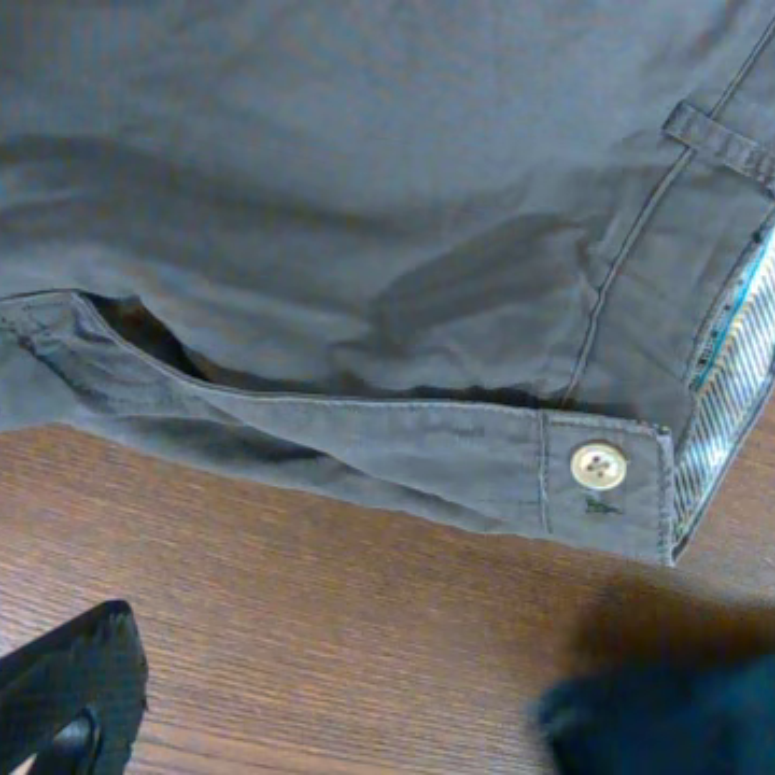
| up/down move to align with the garment @ <382, 250> (tool frame) (centimeters) | up: 1.9 |
| fingertip-to-small metal button distance (centimeters) | 10.6 |
| hand lateral shift for the garment @ <382, 250> (centimeters) | left: 3.0 |
| the garment @ <382, 250> range from camera (centimeters) | 20.3 |
